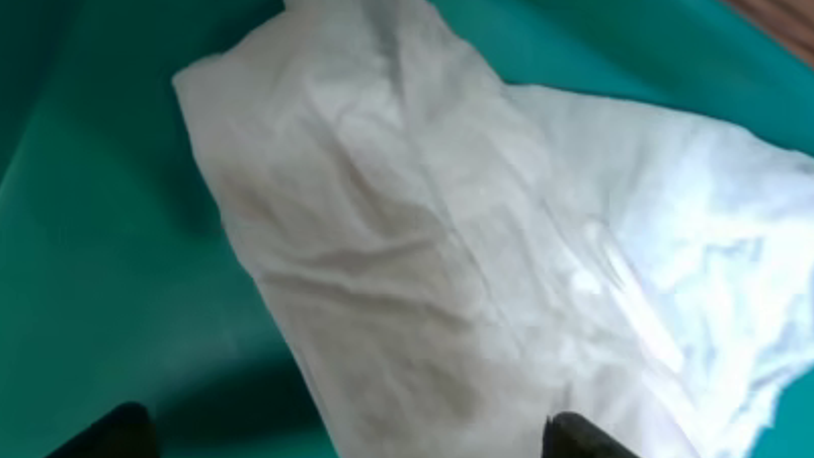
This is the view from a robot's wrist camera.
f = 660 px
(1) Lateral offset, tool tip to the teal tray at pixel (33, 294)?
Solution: 2.3 in to the left.
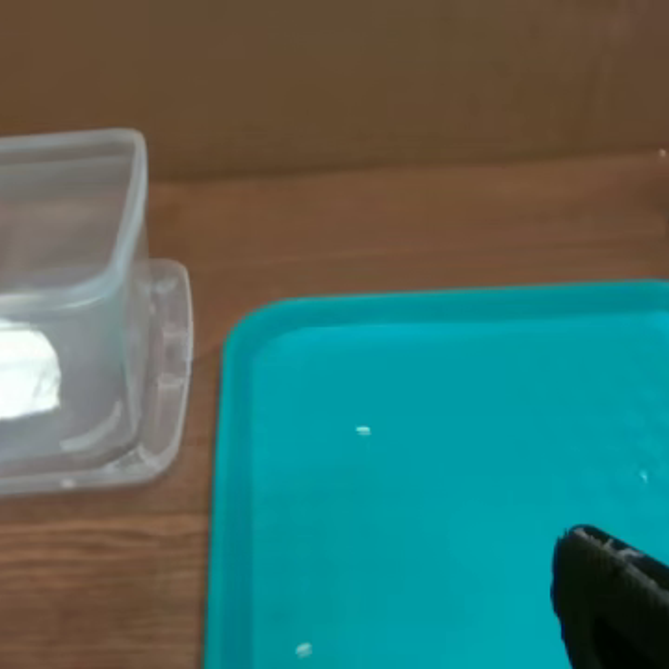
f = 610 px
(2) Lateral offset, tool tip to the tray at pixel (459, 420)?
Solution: 3.7 in to the right.
